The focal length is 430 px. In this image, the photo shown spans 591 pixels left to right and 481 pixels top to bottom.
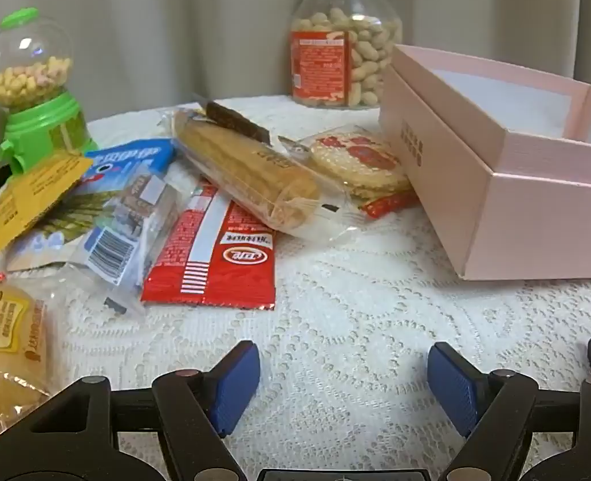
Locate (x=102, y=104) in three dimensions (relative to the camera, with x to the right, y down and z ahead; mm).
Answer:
(-233, -161, 452)

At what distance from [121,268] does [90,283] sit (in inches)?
0.77

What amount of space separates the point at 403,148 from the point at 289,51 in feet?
0.859

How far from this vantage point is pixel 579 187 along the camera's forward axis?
13.8 cm

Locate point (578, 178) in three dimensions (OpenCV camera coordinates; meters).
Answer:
(0.109, -0.025, 0.137)

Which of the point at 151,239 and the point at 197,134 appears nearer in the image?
the point at 151,239

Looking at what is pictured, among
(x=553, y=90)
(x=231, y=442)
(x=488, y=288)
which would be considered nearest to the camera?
(x=231, y=442)

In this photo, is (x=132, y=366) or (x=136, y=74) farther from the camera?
(x=136, y=74)

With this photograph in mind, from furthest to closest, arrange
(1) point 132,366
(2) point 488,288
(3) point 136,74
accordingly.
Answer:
(3) point 136,74 → (2) point 488,288 → (1) point 132,366

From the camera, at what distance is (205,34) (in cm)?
43.9

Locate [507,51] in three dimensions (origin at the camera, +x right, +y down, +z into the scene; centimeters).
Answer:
(26.3, -24.5, 45.3)

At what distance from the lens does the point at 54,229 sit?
23.6cm

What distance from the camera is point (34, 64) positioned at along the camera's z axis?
0.901ft

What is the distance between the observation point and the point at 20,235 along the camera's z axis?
0.231 m

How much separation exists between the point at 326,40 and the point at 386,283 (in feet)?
0.898

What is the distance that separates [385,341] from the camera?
18.5cm

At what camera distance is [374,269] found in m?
0.226

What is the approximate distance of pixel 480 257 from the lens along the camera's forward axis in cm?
16.6

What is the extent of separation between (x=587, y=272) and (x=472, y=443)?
0.159m

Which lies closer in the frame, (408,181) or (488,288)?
(488,288)

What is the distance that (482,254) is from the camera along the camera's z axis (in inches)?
6.49

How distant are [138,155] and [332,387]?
0.233 meters

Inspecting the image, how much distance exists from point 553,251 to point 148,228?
0.693 feet
